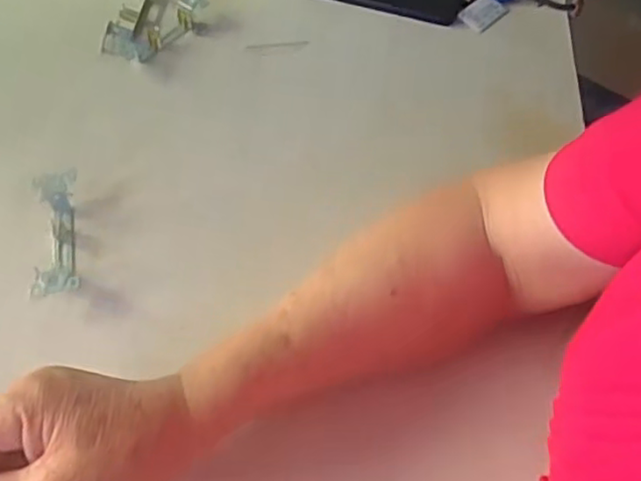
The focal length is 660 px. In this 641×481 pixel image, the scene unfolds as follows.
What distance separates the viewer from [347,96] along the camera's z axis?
623 millimetres

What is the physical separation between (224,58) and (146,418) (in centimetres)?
37.5

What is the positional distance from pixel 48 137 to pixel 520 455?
0.428 metres

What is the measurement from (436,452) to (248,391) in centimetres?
13.2

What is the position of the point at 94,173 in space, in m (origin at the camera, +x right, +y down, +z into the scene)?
(-0.181, -0.055, 0.526)

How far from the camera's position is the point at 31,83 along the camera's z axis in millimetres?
567

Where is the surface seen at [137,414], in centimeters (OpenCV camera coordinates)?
(-9.1, 8.6, 33.9)

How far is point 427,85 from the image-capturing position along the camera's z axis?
609 mm

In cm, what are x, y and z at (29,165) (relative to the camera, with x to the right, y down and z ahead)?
(-23.5, -6.2, 53.1)

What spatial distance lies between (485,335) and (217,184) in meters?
0.254

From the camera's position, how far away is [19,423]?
1.071 feet

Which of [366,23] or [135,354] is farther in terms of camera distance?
[366,23]

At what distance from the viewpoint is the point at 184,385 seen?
357 mm

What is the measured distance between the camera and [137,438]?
33.6 cm

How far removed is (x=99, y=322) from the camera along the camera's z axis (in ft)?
1.498

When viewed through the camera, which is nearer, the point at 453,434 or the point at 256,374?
the point at 256,374

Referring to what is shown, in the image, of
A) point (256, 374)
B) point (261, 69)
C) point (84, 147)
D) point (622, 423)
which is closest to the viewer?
point (622, 423)

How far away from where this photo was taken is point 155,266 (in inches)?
19.49

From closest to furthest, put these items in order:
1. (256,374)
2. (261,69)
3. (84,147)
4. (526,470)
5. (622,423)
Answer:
(622,423), (256,374), (526,470), (84,147), (261,69)

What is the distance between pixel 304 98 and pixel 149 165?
0.534 ft

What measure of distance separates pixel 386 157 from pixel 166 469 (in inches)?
13.79

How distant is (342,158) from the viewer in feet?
1.969

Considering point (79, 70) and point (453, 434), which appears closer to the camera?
point (453, 434)
